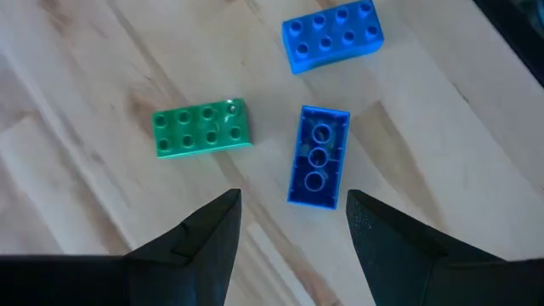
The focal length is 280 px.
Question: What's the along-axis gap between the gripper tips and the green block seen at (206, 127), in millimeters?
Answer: 83 mm.

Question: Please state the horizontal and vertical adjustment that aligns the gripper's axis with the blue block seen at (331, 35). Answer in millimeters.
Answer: 29 mm right and 69 mm up.

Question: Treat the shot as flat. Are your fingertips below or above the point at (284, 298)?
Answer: Above.

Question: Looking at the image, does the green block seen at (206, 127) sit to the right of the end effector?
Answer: No.

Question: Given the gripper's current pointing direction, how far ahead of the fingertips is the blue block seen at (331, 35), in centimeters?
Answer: 10.6 cm.

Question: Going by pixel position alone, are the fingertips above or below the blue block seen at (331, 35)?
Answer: Below.

